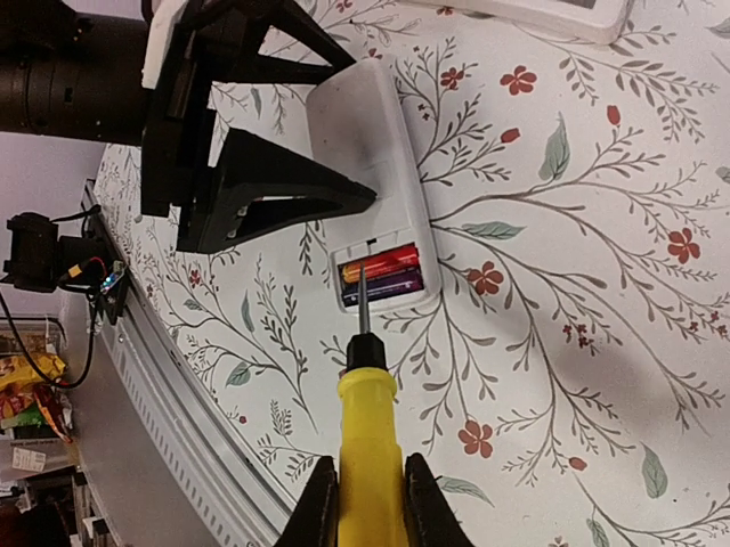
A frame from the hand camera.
The depth of pixel (118, 332) minus the depth of pixel (443, 484) comes out to 8.9 inches.
In this image, the depth of pixel (187, 372) is roughly 11.8 inches.
The camera is separated from pixel (667, 148) by 4.8 inches.
